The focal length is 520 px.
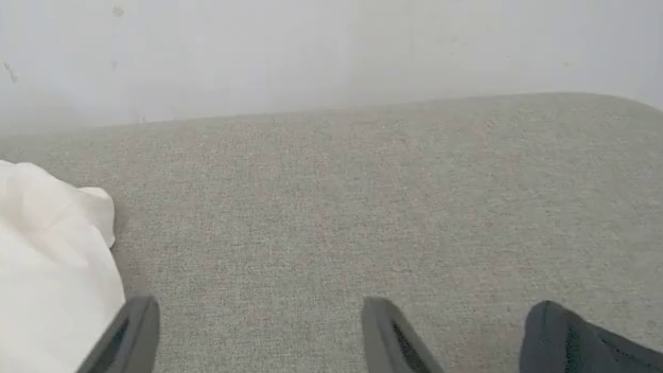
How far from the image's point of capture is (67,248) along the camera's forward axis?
24.3 cm

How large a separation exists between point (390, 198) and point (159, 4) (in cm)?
31.0

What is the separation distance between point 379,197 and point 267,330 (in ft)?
0.381

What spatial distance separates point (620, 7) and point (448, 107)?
234mm

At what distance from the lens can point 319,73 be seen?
0.546 metres

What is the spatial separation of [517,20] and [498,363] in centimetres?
40.5

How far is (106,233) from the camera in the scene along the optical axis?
25.9 cm

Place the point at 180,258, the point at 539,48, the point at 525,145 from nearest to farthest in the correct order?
1. the point at 180,258
2. the point at 525,145
3. the point at 539,48

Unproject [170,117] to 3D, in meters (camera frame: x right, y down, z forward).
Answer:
(-0.173, -0.074, 0.554)

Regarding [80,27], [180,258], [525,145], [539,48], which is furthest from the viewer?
[539,48]

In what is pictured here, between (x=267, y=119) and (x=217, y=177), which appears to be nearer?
(x=217, y=177)

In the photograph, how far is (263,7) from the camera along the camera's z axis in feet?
1.637

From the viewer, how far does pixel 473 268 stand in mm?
266

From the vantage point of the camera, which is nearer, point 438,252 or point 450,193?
point 438,252

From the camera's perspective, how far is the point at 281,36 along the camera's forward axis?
518 millimetres

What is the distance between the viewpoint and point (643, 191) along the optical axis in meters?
0.336

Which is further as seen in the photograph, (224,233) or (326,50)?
(326,50)

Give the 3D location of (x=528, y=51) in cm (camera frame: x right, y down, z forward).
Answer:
(19.1, -13.1, 56.0)

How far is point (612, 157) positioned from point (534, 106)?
0.083m

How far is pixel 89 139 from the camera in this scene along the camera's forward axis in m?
0.386

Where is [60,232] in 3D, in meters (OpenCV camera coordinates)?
(-0.137, 0.023, 0.250)

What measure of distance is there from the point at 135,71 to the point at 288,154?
0.825ft

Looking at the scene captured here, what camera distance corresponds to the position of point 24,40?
0.485m
